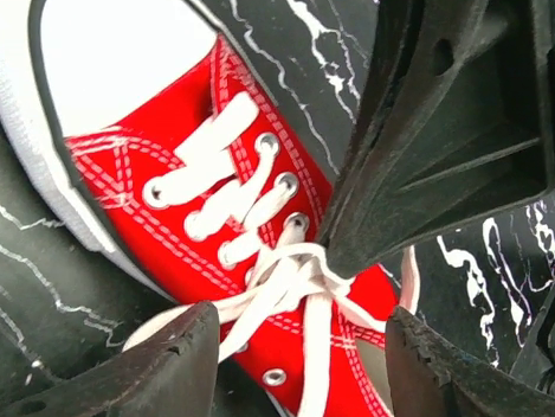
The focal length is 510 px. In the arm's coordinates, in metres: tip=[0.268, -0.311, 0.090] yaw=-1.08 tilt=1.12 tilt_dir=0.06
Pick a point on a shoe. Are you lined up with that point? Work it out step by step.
Shoe: pixel (179, 179)
Going straight down, the gripper lands at: (252, 311)
Error right in the image ≈ -0.024 m
Error up in the image ≈ 0.041 m
Image right, in the arm's axes = (cos(yaw), sin(yaw)) = (cos(-1.08), sin(-1.08)) = (0.471, -0.882)
Image up, in the arm's axes = (-sin(yaw), cos(yaw)) = (0.882, 0.471)
Move = error right × image right + error up × image up = -0.024 × (0.471, -0.882) + 0.041 × (0.882, 0.471) = (0.025, 0.040) m
Goal = tip + move = (0.268, -0.311) + (0.025, 0.040) = (0.293, -0.271) m
Distance to move = √(0.025² + 0.040²) = 0.047 m
Lined up (within 0.02 m)? 0.047 ≥ 0.02, so no
